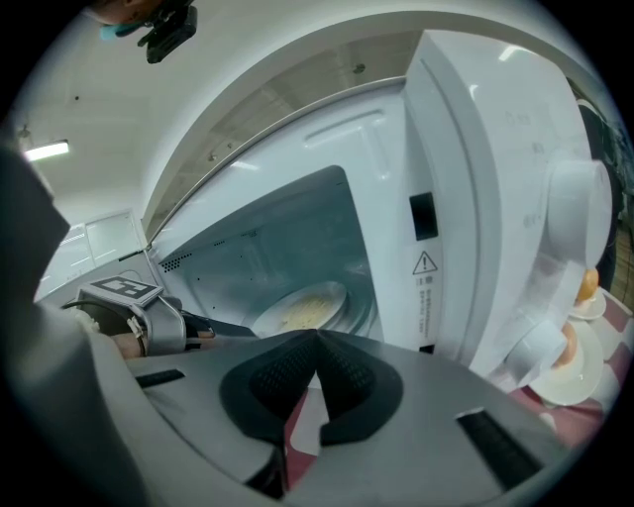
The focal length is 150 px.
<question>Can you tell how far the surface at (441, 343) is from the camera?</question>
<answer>Its depth is about 7.6 cm.</answer>
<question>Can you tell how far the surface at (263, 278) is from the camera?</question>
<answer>Its depth is about 40.1 cm.</answer>
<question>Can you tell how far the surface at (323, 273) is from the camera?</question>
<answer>Its depth is about 37.7 cm.</answer>
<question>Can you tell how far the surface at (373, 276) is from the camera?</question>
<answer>Its depth is about 8.1 cm.</answer>
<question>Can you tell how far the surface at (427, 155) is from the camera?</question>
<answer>Its depth is about 5.1 cm.</answer>
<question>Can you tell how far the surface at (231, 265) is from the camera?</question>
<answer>Its depth is about 32.3 cm.</answer>
